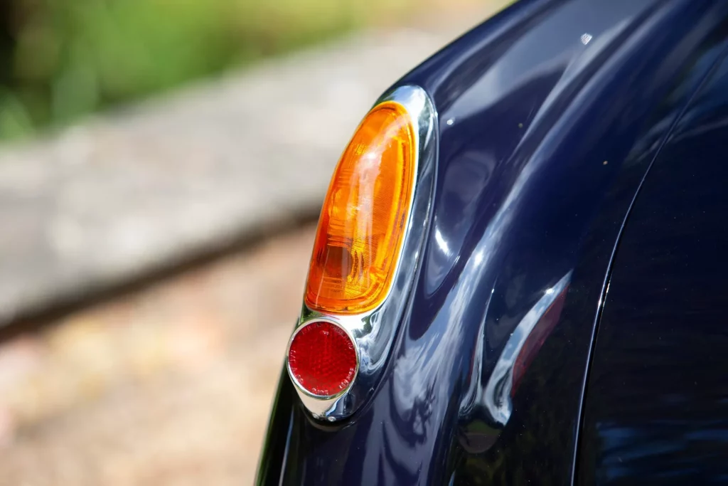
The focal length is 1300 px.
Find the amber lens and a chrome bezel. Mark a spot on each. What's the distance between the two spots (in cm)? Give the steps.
Amber lens: at (364, 215), depth ≈ 82.8 cm
Chrome bezel: at (404, 270), depth ≈ 80.6 cm
Offset across the image ≈ 4.2 cm
Depth offset = 82.8 − 80.6 = 2.2 cm
Straight-line distance = √(offset across the image² + depth offset²) = √(4.2² + 2.2²) = 4.7 cm
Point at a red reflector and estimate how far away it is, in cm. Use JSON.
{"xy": [323, 358], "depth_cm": 81.6}
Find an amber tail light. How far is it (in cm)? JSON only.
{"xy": [365, 254], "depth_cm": 82.5}
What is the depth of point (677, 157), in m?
0.78
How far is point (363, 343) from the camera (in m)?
0.80
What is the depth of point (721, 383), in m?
0.74
